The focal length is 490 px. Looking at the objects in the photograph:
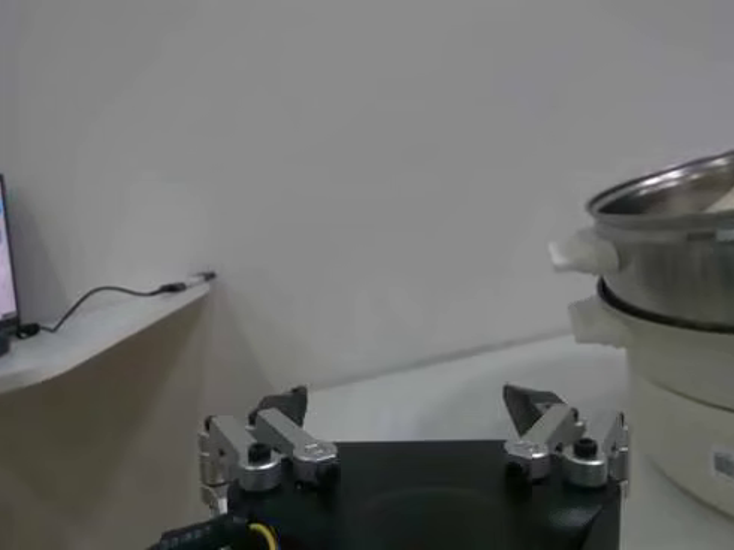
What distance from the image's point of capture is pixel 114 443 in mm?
859

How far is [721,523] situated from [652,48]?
553mm

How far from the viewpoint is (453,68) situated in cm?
65.2

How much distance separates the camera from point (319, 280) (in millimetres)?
743

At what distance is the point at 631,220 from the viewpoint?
31.0 cm

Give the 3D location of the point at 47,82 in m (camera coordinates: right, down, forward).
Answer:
(-0.473, -0.284, 0.736)

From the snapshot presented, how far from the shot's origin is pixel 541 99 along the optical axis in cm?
64.4

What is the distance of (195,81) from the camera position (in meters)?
0.70

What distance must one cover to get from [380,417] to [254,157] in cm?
40.4

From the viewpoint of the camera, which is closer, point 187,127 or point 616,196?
point 616,196

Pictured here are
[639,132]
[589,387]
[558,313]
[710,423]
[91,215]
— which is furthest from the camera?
[91,215]

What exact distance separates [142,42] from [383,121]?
1.186 ft

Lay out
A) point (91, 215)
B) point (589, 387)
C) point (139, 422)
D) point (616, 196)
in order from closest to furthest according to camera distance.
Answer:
point (616, 196) → point (589, 387) → point (91, 215) → point (139, 422)

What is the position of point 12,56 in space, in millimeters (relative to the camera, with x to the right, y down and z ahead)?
(-521, -322, 735)

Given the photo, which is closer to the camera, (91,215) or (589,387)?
(589,387)

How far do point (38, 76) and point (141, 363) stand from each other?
1.511ft

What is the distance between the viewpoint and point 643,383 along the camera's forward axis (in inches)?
14.45

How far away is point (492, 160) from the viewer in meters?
0.67

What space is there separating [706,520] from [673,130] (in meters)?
0.49

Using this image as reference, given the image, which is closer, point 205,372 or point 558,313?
point 558,313

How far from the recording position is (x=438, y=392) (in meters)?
0.64

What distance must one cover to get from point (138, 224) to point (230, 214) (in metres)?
0.15

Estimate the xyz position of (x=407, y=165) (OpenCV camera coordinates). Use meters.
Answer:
(0.057, -0.153, 0.688)
